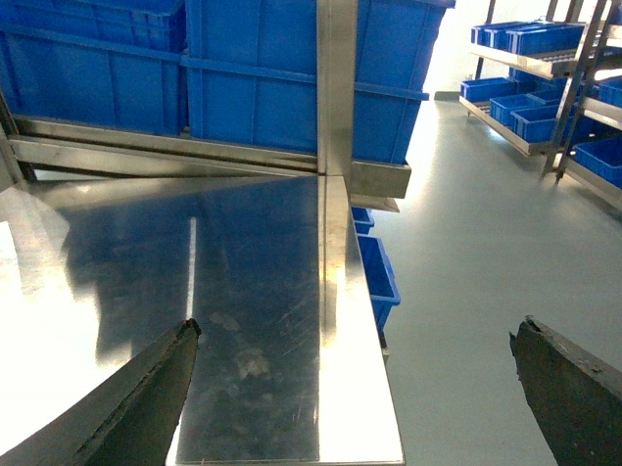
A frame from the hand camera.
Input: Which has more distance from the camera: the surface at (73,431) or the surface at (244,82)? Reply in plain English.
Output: It would be the surface at (244,82).
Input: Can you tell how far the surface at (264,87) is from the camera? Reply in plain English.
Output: Its depth is about 29.9 inches.
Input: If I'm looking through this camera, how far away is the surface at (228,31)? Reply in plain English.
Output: I'd say 28.2 inches.
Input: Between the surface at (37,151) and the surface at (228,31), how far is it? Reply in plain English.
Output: Looks like 16.6 inches.
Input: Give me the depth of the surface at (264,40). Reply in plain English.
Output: Approximately 28.4 inches.
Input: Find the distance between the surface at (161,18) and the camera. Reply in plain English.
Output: Roughly 29.4 inches.
